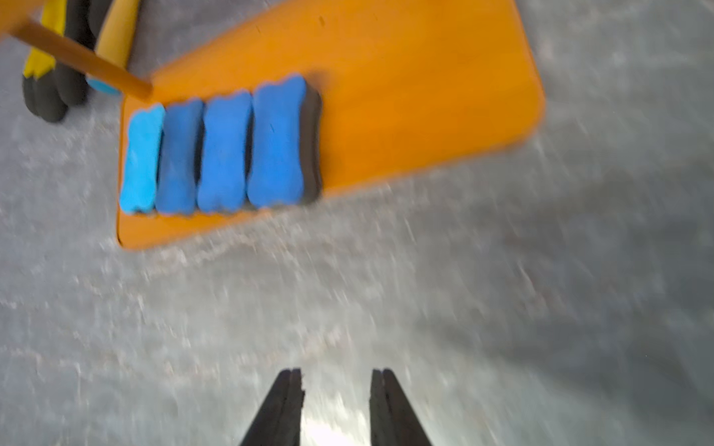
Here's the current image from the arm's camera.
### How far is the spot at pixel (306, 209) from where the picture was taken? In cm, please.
20.4

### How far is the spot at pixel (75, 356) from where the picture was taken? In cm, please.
26.0

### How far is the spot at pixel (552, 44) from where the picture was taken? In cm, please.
16.9

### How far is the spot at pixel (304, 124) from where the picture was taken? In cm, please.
18.5

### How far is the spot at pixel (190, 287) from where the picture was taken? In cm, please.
22.7

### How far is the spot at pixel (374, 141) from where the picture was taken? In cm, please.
18.6

